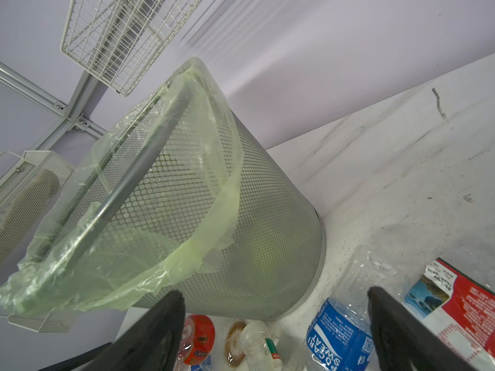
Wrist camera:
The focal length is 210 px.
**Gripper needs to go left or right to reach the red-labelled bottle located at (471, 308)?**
Right

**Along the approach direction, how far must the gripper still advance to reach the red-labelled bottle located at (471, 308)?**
Approximately 5.0 centimeters

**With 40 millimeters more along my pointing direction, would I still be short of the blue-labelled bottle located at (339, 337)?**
Yes

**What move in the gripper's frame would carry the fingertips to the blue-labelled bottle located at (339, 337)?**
Right 6.6 centimeters, then down 13.7 centimeters, then forward 6.0 centimeters

